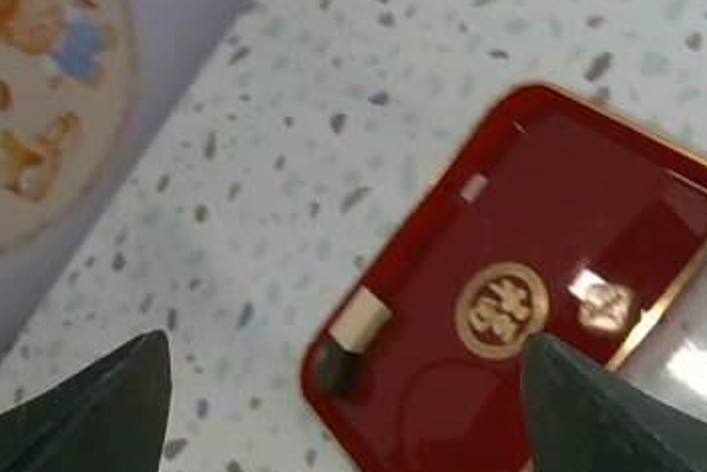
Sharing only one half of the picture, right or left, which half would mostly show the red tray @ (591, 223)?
Right

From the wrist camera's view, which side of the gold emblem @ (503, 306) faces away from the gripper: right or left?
Right

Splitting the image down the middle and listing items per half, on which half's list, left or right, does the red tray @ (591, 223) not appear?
Left

